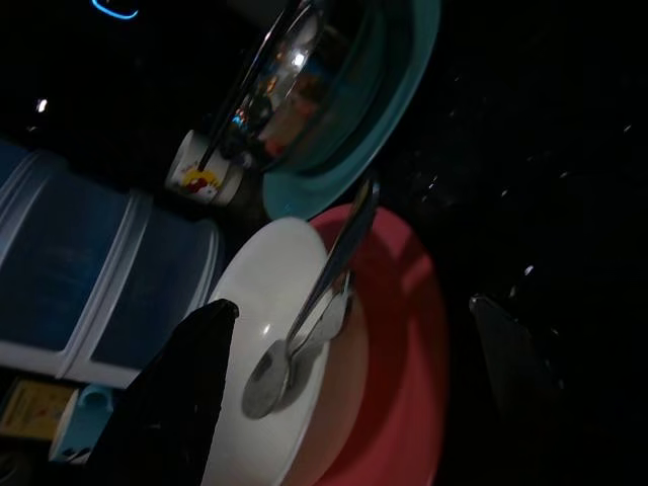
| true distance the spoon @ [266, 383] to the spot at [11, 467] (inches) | 19.8 |
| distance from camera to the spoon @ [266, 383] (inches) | 9.2 |
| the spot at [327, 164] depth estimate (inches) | 12.8 |
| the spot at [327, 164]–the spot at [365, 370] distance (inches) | 7.1 |
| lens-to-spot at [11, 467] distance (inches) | 20.3 |
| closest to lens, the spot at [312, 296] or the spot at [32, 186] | spot at [312, 296] |
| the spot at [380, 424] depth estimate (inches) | 7.2 |
